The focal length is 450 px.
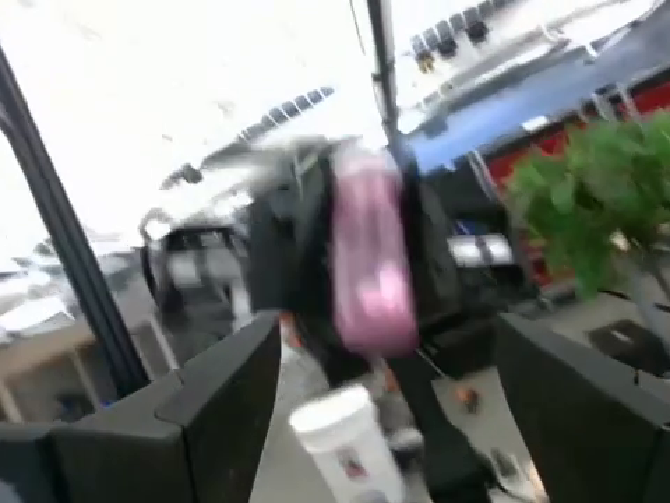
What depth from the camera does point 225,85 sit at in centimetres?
363.2

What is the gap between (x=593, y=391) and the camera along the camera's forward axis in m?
0.068

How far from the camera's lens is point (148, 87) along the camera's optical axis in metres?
3.302

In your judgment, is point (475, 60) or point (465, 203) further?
point (475, 60)

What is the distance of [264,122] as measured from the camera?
4019 millimetres

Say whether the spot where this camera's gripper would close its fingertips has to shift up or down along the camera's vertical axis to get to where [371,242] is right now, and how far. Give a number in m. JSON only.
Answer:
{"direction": "up", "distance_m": 0.022}

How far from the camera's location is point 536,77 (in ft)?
14.508

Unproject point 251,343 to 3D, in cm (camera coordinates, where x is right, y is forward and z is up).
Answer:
(-1.6, 8.7, -1.8)

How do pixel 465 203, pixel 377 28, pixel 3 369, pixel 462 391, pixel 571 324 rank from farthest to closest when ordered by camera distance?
pixel 3 369 → pixel 571 324 → pixel 462 391 → pixel 377 28 → pixel 465 203

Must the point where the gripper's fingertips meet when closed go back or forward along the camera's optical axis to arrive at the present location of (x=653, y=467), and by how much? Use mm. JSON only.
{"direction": "back", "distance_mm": 52}

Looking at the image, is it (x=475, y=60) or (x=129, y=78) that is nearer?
(x=129, y=78)

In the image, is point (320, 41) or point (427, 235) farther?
point (320, 41)

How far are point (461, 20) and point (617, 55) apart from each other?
1.555 m

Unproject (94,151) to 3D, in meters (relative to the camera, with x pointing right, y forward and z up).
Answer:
(-1.902, 3.571, 0.788)

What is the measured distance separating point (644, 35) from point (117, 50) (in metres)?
4.592

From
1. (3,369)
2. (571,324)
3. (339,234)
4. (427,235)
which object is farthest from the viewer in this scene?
(3,369)

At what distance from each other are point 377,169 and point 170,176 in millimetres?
4306

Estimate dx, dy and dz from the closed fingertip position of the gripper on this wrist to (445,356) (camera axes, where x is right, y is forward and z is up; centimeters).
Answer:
(91.3, 362.6, -86.0)

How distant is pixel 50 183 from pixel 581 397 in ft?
2.400

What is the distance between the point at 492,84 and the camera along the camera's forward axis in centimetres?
448.3

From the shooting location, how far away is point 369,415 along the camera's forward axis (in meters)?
2.427

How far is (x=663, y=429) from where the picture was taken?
0.182 ft

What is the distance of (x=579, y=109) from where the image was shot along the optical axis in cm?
417.1

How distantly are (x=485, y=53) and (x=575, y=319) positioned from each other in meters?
2.657

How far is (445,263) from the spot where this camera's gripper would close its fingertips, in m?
0.099

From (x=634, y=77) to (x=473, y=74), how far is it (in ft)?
4.857

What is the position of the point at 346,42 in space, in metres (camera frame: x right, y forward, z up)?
(0.092, 3.471, 1.610)
